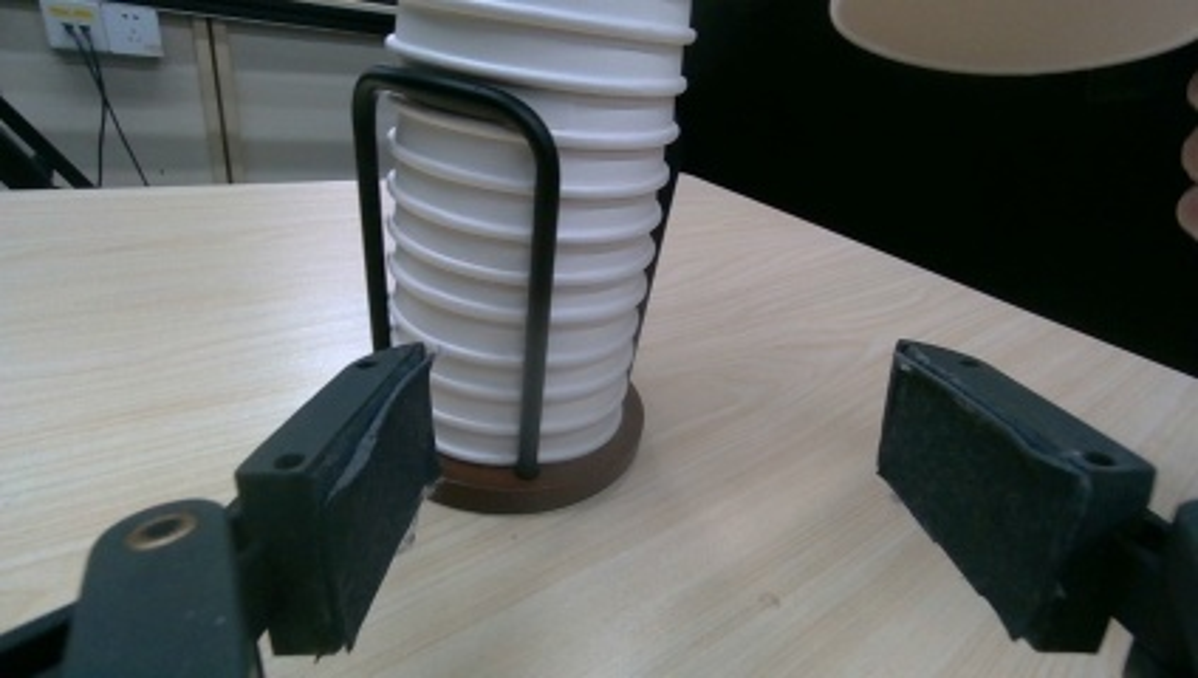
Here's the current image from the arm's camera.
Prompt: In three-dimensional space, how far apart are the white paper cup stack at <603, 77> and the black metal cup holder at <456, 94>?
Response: 36 mm

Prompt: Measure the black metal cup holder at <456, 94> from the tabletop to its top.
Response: 128 mm

